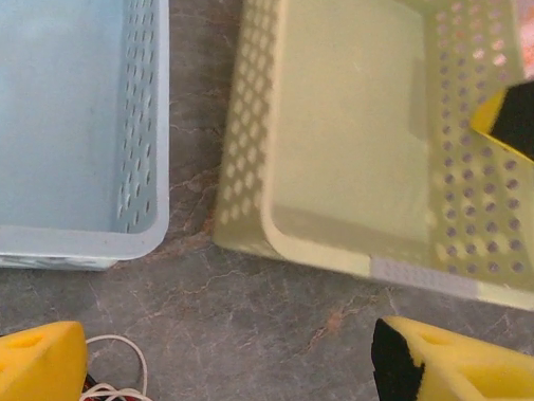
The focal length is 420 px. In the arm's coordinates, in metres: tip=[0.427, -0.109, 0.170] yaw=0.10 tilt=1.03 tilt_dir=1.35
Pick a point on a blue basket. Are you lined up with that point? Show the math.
Blue basket: pixel (29, 36)
Spot straight below the gripper: (96, 379)
Gap right in the picture ≈ -0.075 m
Gap up in the picture ≈ 0.210 m
Picture right, in the arm's axes = (cos(yaw), sin(yaw)) = (cos(0.10), sin(0.10)) = (0.995, 0.100)
Picture up, in the arm's axes = (-sin(yaw), cos(yaw)) = (-0.100, 0.995)
Move = gap right · picture right + gap up · picture up = -0.075 · (0.995, 0.100) + 0.210 · (-0.100, 0.995) = (-0.096, 0.201) m
Target = tip + move = (0.427, -0.109) + (-0.096, 0.201) = (0.331, 0.092) m
Length of the move = √((-0.096)² + 0.201²) = 0.223 m
Lined up (within 0.02 m)? 0.223 ≥ 0.02, so no
